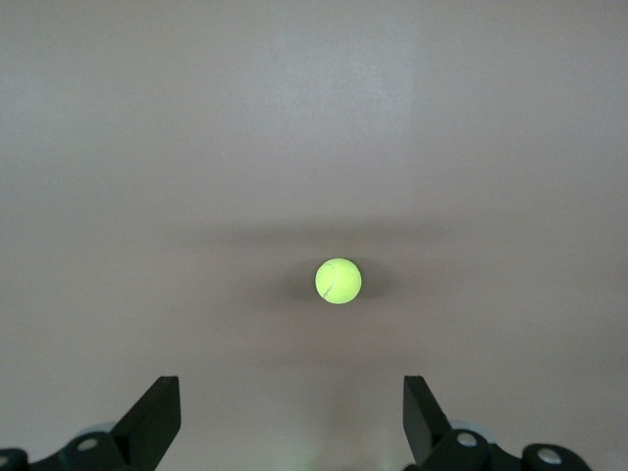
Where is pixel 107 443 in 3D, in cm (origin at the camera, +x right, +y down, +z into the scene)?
(-5.8, 5.7, 10.5)

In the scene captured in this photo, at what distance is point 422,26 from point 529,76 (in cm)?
15.9

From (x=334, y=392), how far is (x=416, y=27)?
0.558 metres

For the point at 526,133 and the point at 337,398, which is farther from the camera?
the point at 337,398

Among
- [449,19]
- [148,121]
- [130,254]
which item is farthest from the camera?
[130,254]

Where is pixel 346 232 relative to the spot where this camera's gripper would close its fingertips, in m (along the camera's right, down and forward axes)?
(0.055, -0.074, 0.404)

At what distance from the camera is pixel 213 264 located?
590 mm

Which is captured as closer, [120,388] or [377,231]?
[377,231]

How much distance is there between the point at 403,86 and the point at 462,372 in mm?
447

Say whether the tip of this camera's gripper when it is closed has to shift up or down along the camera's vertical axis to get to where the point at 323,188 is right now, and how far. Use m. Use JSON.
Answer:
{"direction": "up", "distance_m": 0.136}

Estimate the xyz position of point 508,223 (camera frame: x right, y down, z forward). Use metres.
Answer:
(0.280, -0.024, 0.553)

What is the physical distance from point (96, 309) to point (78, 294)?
38 millimetres

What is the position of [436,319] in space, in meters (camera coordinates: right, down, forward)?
(0.185, 0.124, 0.591)

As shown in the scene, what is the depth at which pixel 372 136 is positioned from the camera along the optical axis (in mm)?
535

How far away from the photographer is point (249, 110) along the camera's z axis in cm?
53.6

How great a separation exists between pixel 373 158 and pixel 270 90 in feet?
0.565

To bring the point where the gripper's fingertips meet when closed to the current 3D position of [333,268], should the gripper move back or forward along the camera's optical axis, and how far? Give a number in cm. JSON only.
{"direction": "forward", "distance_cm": 35.3}

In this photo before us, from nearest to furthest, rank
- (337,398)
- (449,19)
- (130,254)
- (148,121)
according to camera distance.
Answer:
1. (449,19)
2. (148,121)
3. (130,254)
4. (337,398)

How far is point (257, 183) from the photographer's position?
1.833 ft

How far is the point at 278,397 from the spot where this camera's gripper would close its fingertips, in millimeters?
518

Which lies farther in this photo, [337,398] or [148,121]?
[337,398]

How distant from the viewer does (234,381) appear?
634mm

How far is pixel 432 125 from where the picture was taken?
20.78 inches

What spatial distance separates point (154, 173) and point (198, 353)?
298 mm

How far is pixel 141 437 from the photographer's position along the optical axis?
119 millimetres

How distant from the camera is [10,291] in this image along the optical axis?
619 mm

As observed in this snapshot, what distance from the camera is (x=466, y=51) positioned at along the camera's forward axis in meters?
0.503
